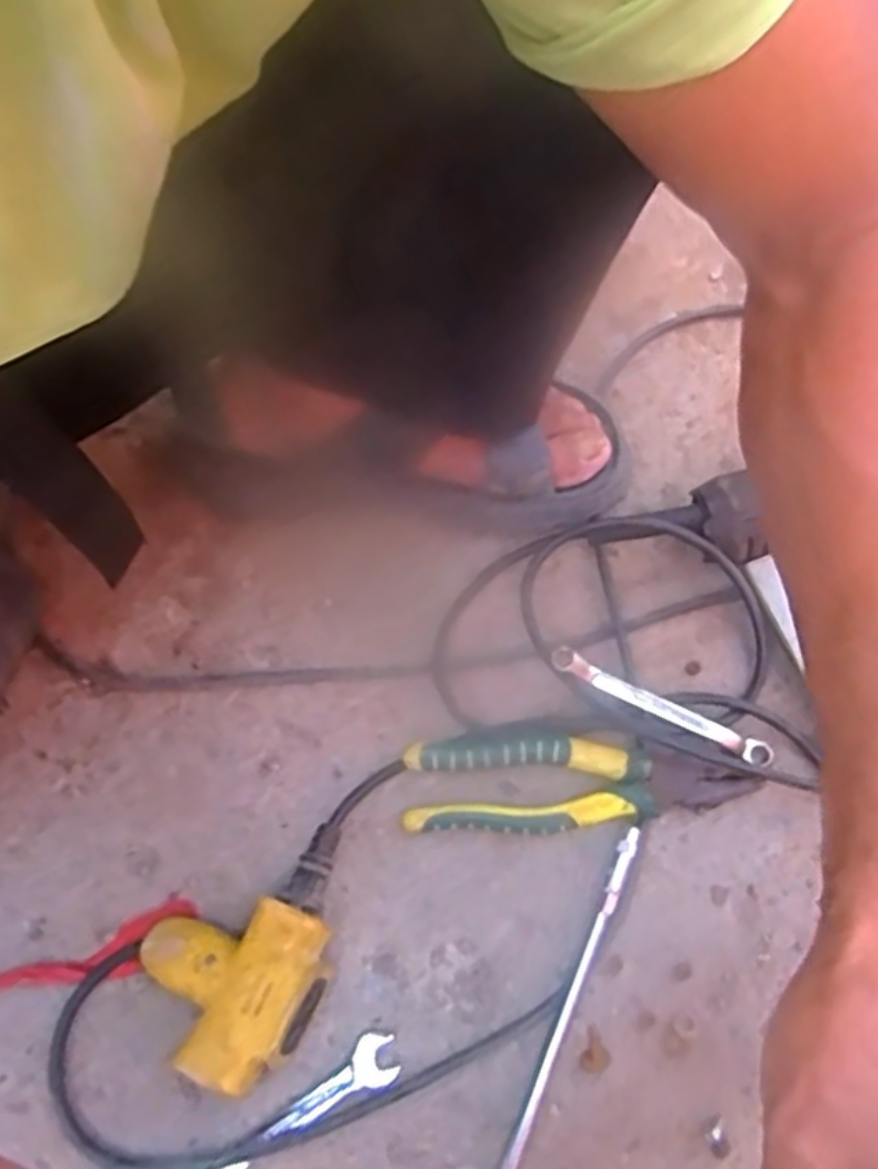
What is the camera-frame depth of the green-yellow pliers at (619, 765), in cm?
49.0
